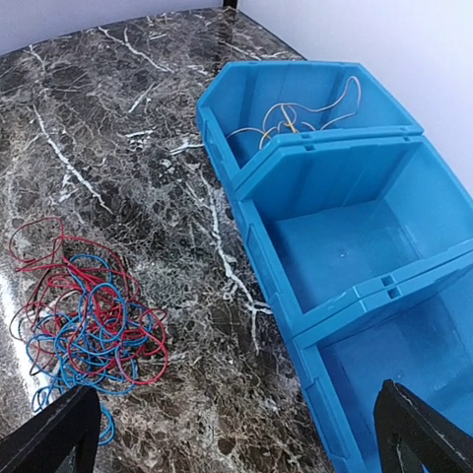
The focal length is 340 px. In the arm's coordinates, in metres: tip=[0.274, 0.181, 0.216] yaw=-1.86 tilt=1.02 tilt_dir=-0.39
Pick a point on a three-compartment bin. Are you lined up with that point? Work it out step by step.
Three-compartment bin: at (246, 89)
Going straight down, the gripper lands at: (199, 421)
Gap right in the picture ≈ 0.034 m
Gap up in the picture ≈ 0.363 m
Picture right, in the arm's axes = (cos(yaw), sin(yaw)) = (cos(-1.86), sin(-1.86)) = (-0.285, -0.958)
Picture up, in the arm's axes = (-sin(yaw), cos(yaw)) = (0.958, -0.285)
Move = gap right × picture right + gap up × picture up = 0.034 × (-0.285, -0.958) + 0.363 × (0.958, -0.285) = (0.338, -0.136) m
Goal = tip + move = (0.274, 0.181) + (0.338, -0.136) = (0.612, 0.045) m
Distance to move = √(0.338² + (-0.136)²) = 0.364 m
Lined up (within 0.02 m)? 0.364 ≥ 0.02, so no
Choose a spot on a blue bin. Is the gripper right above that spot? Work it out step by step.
Blue bin: at (342, 221)
Going straight down, the gripper lands at: (199, 421)
Gap right in the picture ≈ 0.164 m
Gap up in the picture ≈ 0.226 m
Picture right, in the arm's axes = (cos(yaw), sin(yaw)) = (cos(-1.86), sin(-1.86)) = (-0.285, -0.958)
Picture up, in the arm's axes = (-sin(yaw), cos(yaw)) = (0.958, -0.285)
Move = gap right × picture right + gap up × picture up = 0.164 × (-0.285, -0.958) + 0.226 × (0.958, -0.285) = (0.170, -0.222) m
Goal = tip + move = (0.274, 0.181) + (0.170, -0.222) = (0.444, -0.041) m
Distance to move = √(0.170² + (-0.222)²) = 0.280 m
Lined up (within 0.02 m)? 0.280 ≥ 0.02, so no
